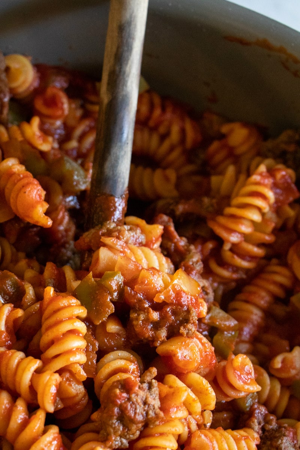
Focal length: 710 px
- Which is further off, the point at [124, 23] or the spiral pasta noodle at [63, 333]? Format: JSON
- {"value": "point at [124, 23]"}
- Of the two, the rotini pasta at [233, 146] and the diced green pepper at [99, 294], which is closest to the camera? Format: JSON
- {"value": "diced green pepper"}
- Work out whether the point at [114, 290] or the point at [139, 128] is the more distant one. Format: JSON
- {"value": "point at [139, 128]"}
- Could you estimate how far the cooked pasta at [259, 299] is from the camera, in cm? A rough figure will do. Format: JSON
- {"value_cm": 34}
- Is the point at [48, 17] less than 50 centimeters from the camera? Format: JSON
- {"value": true}
